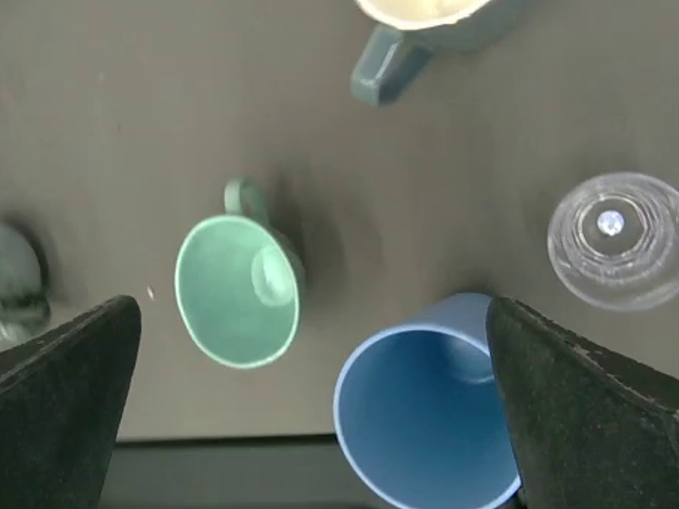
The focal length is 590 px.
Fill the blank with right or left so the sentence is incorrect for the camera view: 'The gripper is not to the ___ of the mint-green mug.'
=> right
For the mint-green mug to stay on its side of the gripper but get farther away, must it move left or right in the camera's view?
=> left
